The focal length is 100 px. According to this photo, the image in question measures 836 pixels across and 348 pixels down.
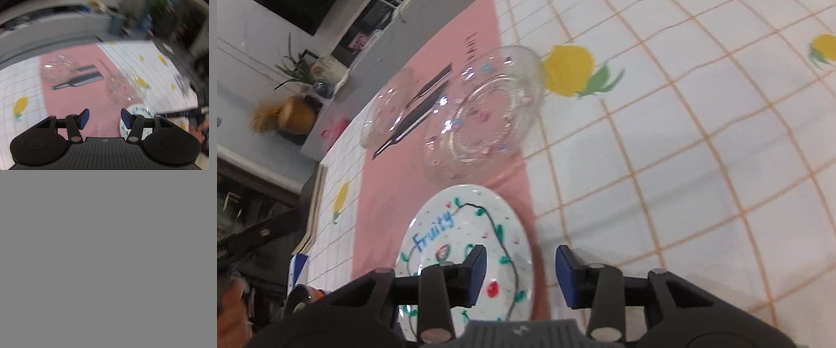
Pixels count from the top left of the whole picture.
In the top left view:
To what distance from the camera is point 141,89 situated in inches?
13.33

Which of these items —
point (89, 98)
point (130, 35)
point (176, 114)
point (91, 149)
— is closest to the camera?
point (91, 149)

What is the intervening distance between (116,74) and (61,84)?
19.8 centimetres

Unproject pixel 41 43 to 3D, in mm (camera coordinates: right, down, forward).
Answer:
(-896, -617, 1077)

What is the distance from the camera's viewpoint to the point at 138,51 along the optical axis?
0.523 meters

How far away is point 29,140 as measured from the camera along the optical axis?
45 mm

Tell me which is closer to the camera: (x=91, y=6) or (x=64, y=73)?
(x=64, y=73)

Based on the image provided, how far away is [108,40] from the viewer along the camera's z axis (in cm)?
141.4

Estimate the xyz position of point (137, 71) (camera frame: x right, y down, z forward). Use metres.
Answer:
(0.136, -0.068, 0.400)

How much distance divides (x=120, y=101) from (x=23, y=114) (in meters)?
0.296

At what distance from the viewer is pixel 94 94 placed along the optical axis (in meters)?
0.289

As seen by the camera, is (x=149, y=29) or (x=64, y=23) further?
(x=149, y=29)

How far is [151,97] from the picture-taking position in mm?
327

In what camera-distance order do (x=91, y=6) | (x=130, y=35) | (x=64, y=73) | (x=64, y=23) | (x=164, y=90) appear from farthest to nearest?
(x=130, y=35) > (x=91, y=6) > (x=64, y=23) > (x=164, y=90) > (x=64, y=73)

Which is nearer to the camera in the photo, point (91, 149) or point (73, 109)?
point (91, 149)

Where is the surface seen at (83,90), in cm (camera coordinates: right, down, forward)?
(-6.6, 0.8, 29.0)

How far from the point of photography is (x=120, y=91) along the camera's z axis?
316 millimetres

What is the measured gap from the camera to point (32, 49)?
96.8 centimetres

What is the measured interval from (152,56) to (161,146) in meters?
0.587

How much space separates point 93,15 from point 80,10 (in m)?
0.282

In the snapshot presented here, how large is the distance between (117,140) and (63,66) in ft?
1.108

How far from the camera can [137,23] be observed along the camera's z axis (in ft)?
6.722

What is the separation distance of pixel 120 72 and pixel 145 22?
2434 mm
